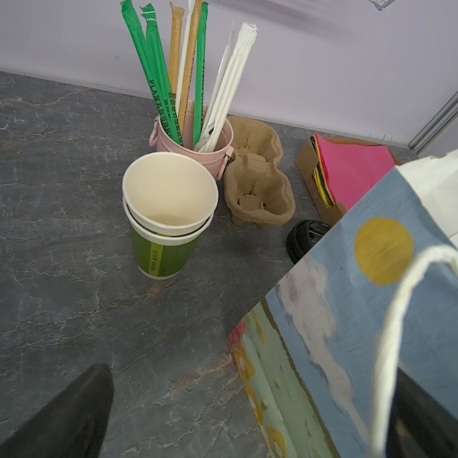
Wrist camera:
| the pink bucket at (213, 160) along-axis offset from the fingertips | 27.2 cm |
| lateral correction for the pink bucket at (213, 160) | left |
